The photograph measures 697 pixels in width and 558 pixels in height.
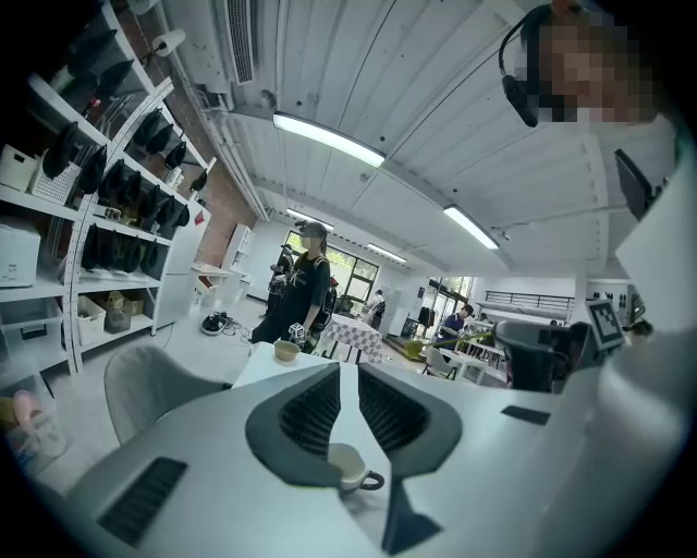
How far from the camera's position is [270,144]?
82.24 inches

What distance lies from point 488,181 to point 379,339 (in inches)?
99.78

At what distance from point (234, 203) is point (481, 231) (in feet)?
15.912

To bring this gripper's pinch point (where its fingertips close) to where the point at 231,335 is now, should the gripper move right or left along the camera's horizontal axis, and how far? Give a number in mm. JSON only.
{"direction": "left", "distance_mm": 1753}

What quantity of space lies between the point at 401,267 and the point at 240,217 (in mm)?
4773

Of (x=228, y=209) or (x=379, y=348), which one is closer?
(x=379, y=348)

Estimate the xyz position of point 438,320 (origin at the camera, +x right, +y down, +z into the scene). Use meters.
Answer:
(2.843, 1.286, 4.706)

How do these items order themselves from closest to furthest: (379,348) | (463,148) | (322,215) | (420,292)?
(463,148) < (379,348) < (322,215) < (420,292)

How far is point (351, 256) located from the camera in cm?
469.4

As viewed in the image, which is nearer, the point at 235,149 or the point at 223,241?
the point at 235,149

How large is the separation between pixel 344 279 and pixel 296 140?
11.484 feet

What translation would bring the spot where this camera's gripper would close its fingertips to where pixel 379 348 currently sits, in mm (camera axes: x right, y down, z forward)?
(456, 945, 2170)

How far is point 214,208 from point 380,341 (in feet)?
12.558

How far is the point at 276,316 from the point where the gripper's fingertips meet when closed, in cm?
129.6

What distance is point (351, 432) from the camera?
34.2cm

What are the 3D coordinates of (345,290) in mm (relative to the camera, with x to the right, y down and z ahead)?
(-58, 299, 4695)

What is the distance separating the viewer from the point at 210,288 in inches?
84.33

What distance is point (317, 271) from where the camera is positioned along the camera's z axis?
1.173 meters

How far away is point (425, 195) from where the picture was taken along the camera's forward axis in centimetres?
193.8

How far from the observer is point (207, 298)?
258.5 centimetres

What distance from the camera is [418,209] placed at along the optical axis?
2644mm

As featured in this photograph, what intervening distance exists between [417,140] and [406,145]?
0.155 meters

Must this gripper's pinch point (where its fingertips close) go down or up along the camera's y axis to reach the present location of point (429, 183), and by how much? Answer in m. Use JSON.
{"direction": "up", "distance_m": 1.398}

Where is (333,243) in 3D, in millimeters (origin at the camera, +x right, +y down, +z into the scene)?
(-399, -1044, 4612)

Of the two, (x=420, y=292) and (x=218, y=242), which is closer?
(x=218, y=242)

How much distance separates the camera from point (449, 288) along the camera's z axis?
465.1 centimetres

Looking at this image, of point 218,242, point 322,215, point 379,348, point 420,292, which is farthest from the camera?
point 420,292
